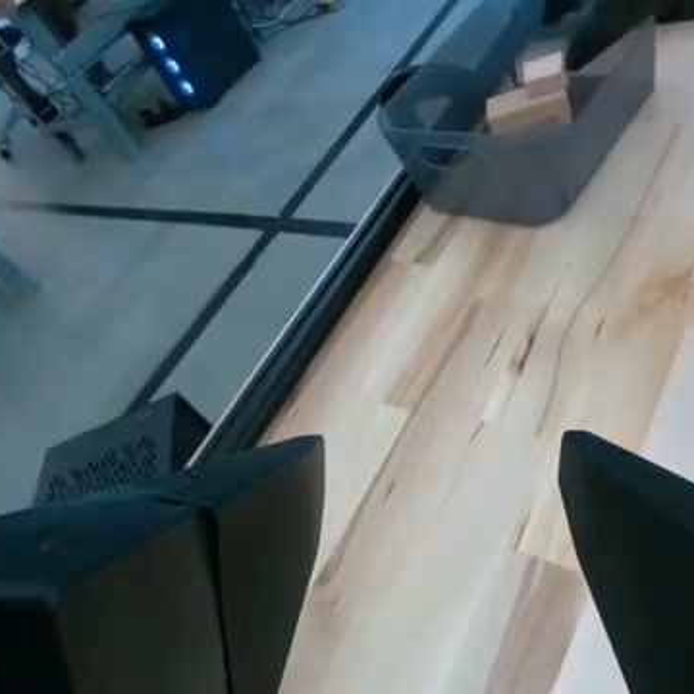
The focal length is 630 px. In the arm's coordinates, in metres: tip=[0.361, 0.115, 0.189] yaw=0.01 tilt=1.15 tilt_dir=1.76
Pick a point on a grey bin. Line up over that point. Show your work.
Grey bin: at (506, 180)
Going straight down, the gripper lands: below the image
Offset right in the image ~ 0.020 m
Offset up in the image ~ 0.312 m
Image right, in the arm's axes = (cos(yaw), sin(yaw)) = (cos(0.01), sin(0.01)) = (1.000, 0.010)
Image up, in the arm's axes = (-sin(yaw), cos(yaw)) = (-0.010, 1.000)
Move = offset right * image right + offset up * image up = 0.020 * (1.000, 0.010) + 0.312 * (-0.010, 1.000) = (0.017, 0.312) m
Goal = tip + move = (0.361, 0.115) + (0.017, 0.312) = (0.378, 0.427) m
Length of the move = sqrt(0.017**2 + 0.312**2) = 0.312 m
Lined up already (within 0.02 m)? 0.312 >= 0.02, so no
